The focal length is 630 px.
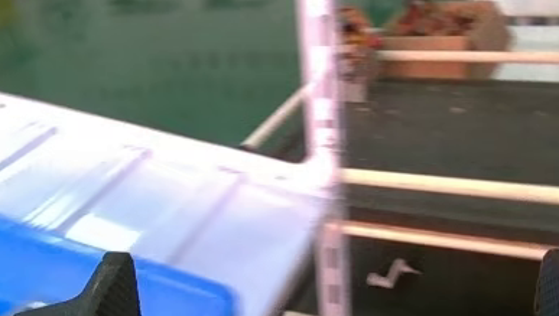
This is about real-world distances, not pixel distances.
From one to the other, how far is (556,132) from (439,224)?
41.1 cm

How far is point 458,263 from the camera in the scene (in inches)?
61.66

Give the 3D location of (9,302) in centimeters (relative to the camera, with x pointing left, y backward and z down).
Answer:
(20.8, -48.0, 11.2)

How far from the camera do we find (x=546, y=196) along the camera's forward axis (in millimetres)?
996

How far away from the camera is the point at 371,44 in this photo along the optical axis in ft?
5.361

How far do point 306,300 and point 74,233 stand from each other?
0.984 metres

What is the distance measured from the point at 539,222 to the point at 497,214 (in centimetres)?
7.0

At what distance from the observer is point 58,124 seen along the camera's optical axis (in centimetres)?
71.0

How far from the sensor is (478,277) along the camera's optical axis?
1.513m

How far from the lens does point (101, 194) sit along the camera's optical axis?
60.7cm

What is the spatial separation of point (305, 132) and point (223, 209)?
33.41 inches

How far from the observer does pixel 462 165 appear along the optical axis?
1.233 meters

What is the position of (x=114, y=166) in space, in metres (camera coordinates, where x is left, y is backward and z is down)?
(0.167, -0.647, 0.010)

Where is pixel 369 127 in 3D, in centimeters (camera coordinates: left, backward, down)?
(-20.6, -145.3, -6.6)

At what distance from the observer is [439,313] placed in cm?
140.5

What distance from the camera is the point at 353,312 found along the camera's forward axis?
1439mm

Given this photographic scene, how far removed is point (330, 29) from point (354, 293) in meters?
1.055

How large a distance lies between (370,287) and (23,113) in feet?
3.289
